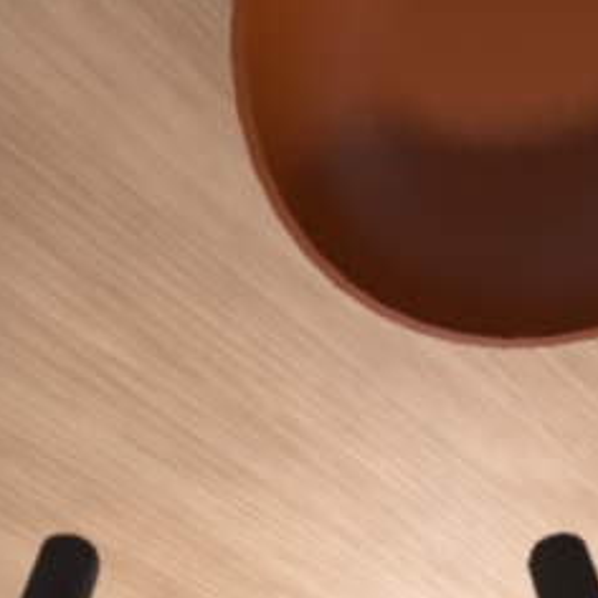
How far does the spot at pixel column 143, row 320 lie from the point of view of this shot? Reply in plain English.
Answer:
The distance from the camera to the spot at pixel column 143, row 320 is 23.2 cm.
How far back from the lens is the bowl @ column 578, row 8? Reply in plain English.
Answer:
The depth of the bowl @ column 578, row 8 is 18.4 cm.
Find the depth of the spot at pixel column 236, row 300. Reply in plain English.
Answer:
The distance between the lens and the spot at pixel column 236, row 300 is 22.8 cm.
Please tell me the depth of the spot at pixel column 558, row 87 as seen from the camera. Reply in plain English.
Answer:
The depth of the spot at pixel column 558, row 87 is 19.2 cm.
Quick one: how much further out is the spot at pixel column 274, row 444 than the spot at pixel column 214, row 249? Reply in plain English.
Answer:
The front-to-back separation from the spot at pixel column 214, row 249 back to the spot at pixel column 274, row 444 is 3.4 cm.
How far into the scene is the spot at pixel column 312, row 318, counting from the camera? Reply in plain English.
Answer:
Along the camera's viewing axis, the spot at pixel column 312, row 318 is 23.0 cm out.
